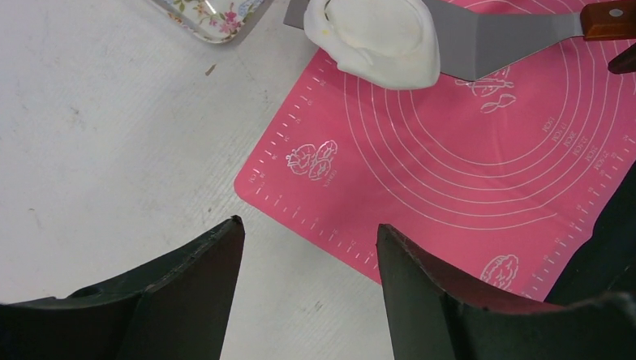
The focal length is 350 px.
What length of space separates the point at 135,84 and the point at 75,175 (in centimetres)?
9.7

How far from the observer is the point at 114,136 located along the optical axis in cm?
31.0

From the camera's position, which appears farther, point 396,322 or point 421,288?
point 396,322

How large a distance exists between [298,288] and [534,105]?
27.0 cm

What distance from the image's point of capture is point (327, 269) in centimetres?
31.6

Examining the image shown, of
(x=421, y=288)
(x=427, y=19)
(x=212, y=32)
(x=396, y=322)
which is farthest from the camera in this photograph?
(x=212, y=32)

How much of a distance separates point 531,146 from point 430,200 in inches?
4.13

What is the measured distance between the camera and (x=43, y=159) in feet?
1.016

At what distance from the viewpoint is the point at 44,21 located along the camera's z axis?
307 mm

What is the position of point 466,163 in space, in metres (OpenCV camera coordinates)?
(0.133, -0.015, 0.315)

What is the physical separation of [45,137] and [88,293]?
0.307 meters

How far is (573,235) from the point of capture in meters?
0.316

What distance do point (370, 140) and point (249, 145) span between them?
4.22 inches

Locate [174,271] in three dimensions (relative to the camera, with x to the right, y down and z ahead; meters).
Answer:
(-0.037, 0.023, 0.089)

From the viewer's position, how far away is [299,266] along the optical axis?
0.315m

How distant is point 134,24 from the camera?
309 millimetres

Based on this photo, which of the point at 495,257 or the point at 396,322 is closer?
the point at 396,322

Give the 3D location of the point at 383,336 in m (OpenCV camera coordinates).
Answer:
(0.060, 0.144, 0.318)

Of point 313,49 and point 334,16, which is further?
point 313,49

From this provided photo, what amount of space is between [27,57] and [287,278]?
0.299 metres

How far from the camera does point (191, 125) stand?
31.1 centimetres

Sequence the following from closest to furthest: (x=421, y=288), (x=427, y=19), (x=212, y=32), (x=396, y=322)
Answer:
(x=421, y=288), (x=396, y=322), (x=427, y=19), (x=212, y=32)

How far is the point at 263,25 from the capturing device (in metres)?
0.310
